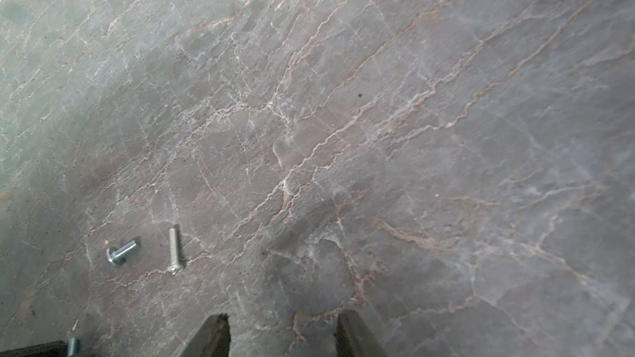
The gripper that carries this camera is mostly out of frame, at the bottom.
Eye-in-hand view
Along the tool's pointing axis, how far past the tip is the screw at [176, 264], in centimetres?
4.6 centimetres
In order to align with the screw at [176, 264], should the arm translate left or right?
Left
